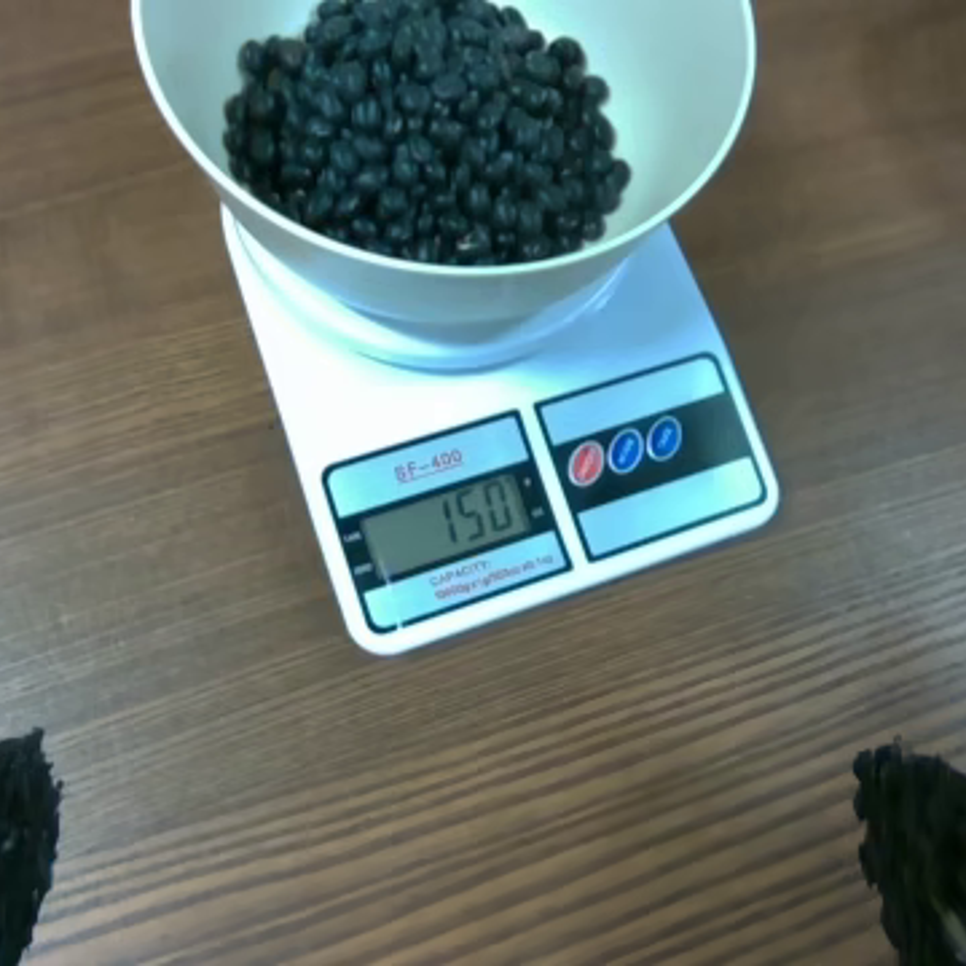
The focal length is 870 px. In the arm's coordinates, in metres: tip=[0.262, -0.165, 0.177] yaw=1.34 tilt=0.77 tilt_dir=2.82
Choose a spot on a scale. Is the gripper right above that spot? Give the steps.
Scale: pixel (527, 460)
Where the gripper would land: (422, 773)
Error right in the picture: about 0.031 m
Error up in the picture: about 0.098 m
Picture right, in the arm's axes = (cos(yaw), sin(yaw)) = (cos(1.34), sin(1.34)) = (0.229, 0.973)
Picture up, in the arm's axes = (-sin(yaw), cos(yaw)) = (-0.973, 0.229)
Move = error right * picture right + error up * picture up = 0.031 * (0.229, 0.973) + 0.098 * (-0.973, 0.229) = (-0.088, 0.053) m
Target = tip + move = (0.262, -0.165) + (-0.088, 0.053) = (0.174, -0.112) m
Length of the move = sqrt((-0.088)^2 + 0.053^2) = 0.103 m
Lined up (within 0.02 m)? 0.103 >= 0.02, so no
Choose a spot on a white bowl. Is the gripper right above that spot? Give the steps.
White bowl: pixel (672, 52)
Where the gripper would land: (422, 773)
Error right in the picture: about 0.071 m
Error up in the picture: about 0.218 m
Picture right, in the arm's axes = (cos(yaw), sin(yaw)) = (cos(1.34), sin(1.34)) = (0.229, 0.973)
Picture up, in the arm's axes = (-sin(yaw), cos(yaw)) = (-0.973, 0.229)
Move = error right * picture right + error up * picture up = 0.071 * (0.229, 0.973) + 0.218 * (-0.973, 0.229) = (-0.196, 0.119) m
Target = tip + move = (0.262, -0.165) + (-0.196, 0.119) = (0.066, -0.046) m
Length of the move = sqrt((-0.196)^2 + 0.119^2) = 0.229 m
Lined up (within 0.02 m)? 0.229 >= 0.02, so no
